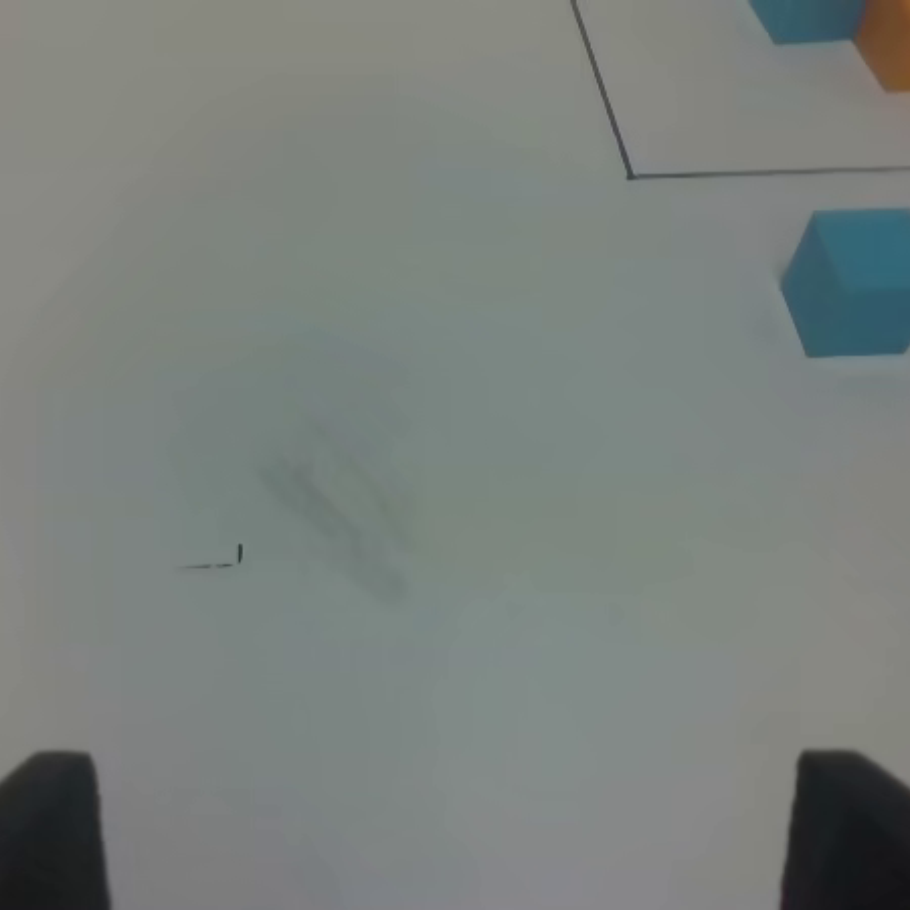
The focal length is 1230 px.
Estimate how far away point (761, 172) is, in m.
0.53
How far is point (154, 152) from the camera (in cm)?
51.5
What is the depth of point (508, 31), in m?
0.58
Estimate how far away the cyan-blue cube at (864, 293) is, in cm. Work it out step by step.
True span ≈ 5.4 cm
Edges: (862, 212), (866, 355)
Apparent span = √((866 - 862)² + (355 - 212)²) = 143 px
Depth = focal length × true span / apparent span = 1230 × 5.4 / 143 = 46.4 cm
